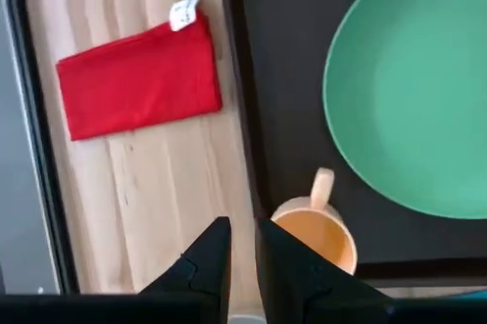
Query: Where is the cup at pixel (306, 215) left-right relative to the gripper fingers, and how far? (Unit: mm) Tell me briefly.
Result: From here, 69 mm to the right.
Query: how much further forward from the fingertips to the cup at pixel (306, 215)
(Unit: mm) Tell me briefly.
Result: About 160 mm.
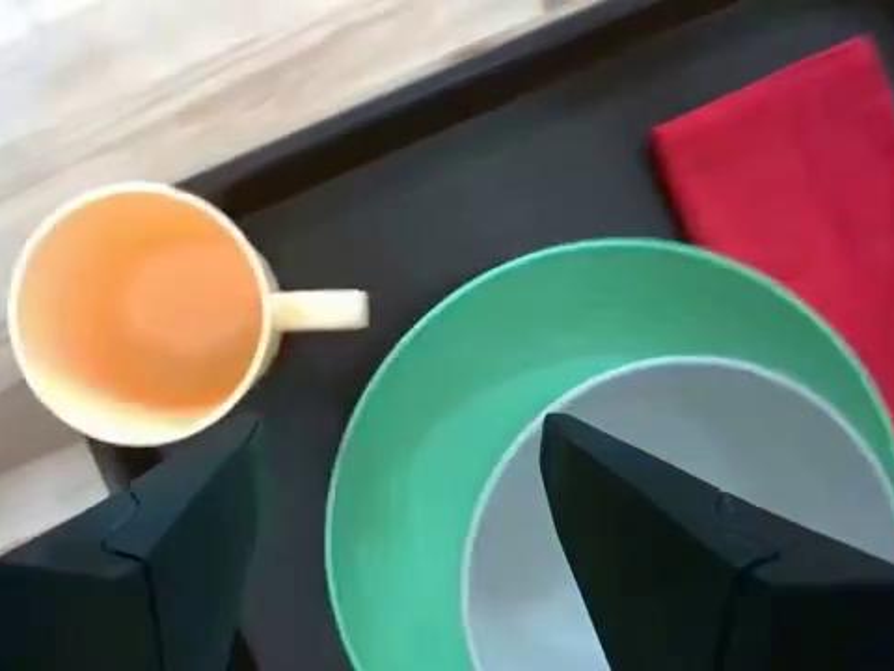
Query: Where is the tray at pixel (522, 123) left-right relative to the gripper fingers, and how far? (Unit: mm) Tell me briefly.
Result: From here, 67 mm to the right.
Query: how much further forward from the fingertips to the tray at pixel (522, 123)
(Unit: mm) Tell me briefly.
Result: About 209 mm.
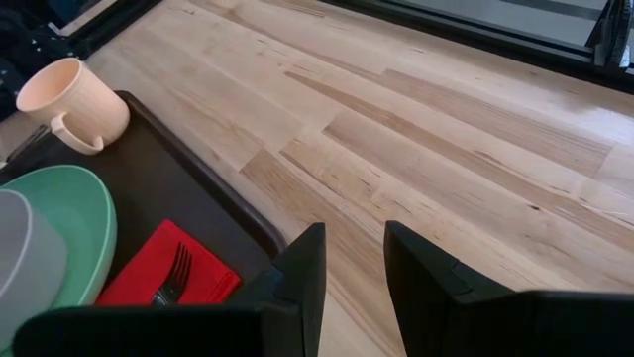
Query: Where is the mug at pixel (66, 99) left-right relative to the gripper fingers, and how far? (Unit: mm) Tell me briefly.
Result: From here, 302 mm to the left.
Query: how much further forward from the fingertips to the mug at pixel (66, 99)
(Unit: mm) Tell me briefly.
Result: About 272 mm.
